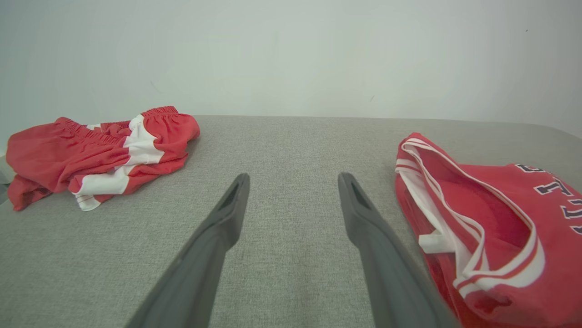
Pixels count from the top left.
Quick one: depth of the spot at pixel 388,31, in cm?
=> 52.9 cm
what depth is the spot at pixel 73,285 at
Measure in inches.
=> 6.7 in
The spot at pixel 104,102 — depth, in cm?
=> 58.4 cm
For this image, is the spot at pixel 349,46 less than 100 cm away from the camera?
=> yes
